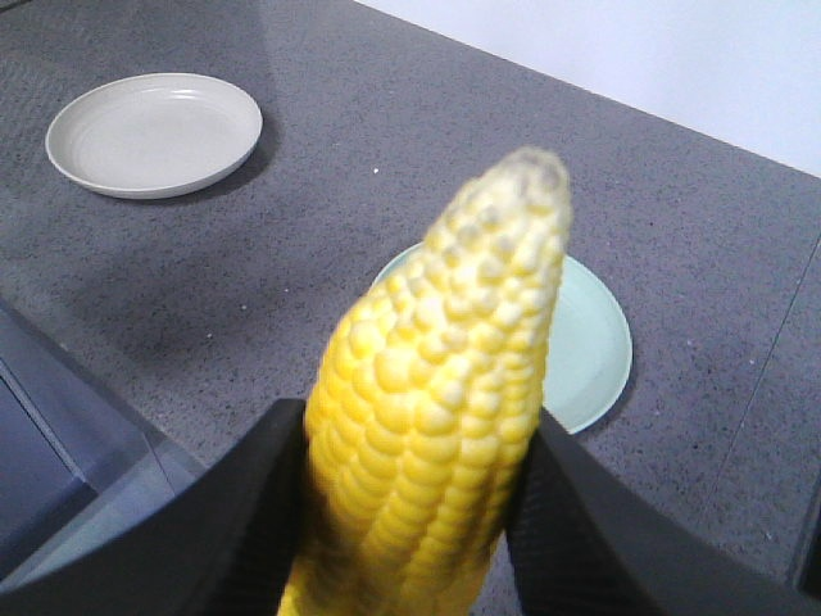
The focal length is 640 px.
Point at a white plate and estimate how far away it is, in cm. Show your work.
Location: (155, 132)
Edges: (45, 136), (259, 136)
Size in the image = 259 - 45 = 214 px
Real size: about 19.6 cm
Distance = focal length * real size / size in the image = 640 * 19.6 / 214 = 58.6 cm
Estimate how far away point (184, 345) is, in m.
0.477
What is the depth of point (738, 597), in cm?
6.2
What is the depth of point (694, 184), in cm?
63.0
